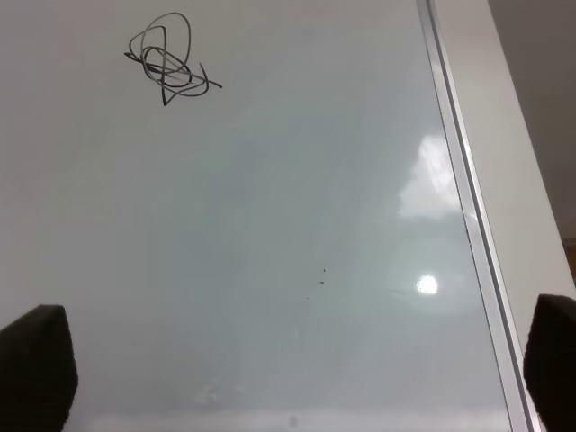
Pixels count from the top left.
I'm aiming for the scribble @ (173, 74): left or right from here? left
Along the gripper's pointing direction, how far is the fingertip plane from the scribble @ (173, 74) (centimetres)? 40.2
